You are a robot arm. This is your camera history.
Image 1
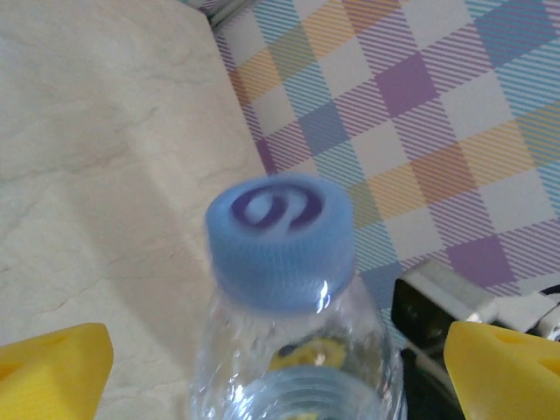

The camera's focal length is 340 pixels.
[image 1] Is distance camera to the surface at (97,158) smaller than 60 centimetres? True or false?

true

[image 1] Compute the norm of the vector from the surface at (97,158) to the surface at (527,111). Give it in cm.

63.7 centimetres

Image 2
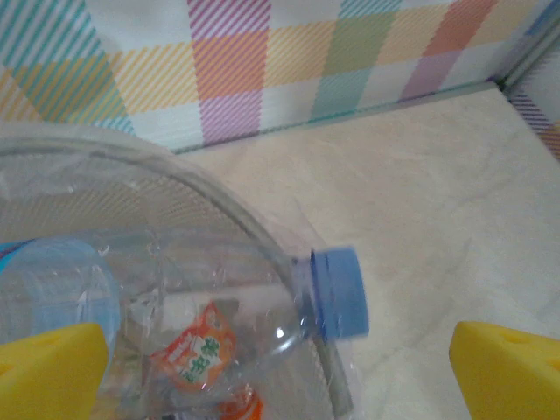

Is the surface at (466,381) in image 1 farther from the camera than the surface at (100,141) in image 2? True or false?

false

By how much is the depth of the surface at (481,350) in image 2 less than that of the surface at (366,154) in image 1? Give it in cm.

60.1 centimetres

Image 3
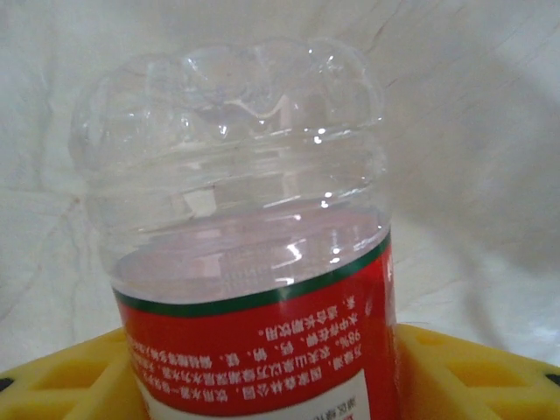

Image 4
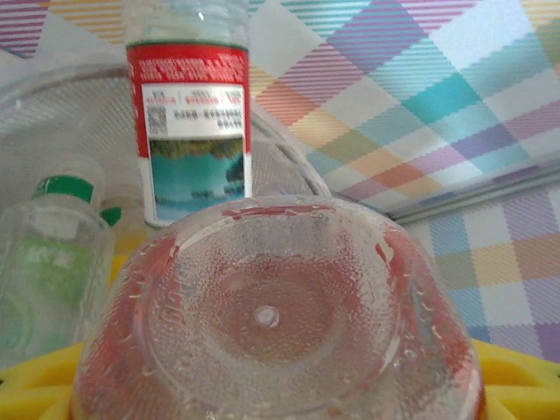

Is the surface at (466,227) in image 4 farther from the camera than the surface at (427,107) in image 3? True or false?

true

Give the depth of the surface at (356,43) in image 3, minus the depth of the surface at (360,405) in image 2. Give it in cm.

-19.7 centimetres

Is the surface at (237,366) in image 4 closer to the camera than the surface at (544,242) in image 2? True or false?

true

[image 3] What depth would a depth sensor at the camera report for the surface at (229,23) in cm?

16.8 centimetres

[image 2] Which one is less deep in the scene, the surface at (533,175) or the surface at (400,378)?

the surface at (400,378)

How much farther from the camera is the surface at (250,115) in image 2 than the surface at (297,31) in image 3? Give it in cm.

32.6 centimetres

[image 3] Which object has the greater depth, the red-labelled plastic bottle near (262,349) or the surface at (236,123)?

the surface at (236,123)

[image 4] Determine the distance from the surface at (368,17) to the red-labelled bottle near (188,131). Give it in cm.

32.8 centimetres

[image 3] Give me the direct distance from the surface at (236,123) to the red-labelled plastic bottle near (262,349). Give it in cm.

13.9 centimetres

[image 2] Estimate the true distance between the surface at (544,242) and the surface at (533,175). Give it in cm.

12.1 centimetres

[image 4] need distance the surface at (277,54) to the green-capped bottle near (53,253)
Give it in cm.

35.8 centimetres

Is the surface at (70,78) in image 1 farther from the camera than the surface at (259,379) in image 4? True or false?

true

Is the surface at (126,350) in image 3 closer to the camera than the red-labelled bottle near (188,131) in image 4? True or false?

true

